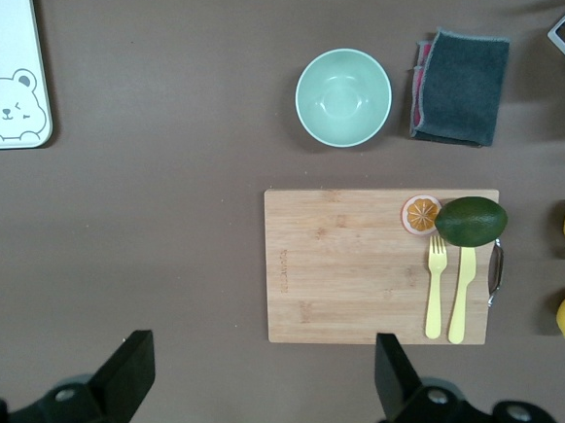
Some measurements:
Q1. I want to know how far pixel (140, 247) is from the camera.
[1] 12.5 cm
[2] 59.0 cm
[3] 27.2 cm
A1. 2

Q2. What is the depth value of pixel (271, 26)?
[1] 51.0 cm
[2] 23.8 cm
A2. 1

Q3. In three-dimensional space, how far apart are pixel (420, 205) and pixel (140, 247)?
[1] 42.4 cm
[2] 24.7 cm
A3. 1

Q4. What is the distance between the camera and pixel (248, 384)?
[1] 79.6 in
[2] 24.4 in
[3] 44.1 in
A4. 2

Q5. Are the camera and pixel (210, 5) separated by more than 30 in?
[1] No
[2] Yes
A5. 1

